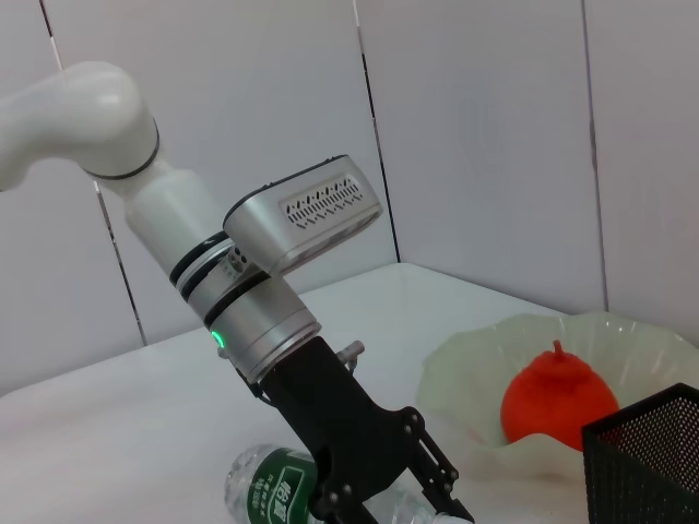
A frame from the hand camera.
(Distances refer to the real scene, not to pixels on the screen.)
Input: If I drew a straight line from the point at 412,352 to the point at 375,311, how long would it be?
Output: 14.5 centimetres
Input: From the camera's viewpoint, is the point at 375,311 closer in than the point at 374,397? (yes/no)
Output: no
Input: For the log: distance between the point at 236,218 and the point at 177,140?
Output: 57.0 centimetres
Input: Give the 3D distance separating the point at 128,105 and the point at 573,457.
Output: 35.6 centimetres
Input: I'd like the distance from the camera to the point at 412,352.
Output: 72.0 centimetres
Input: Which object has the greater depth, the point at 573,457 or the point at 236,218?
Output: the point at 573,457
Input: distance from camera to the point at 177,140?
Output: 87.2 centimetres
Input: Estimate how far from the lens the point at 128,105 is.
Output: 40.3 centimetres
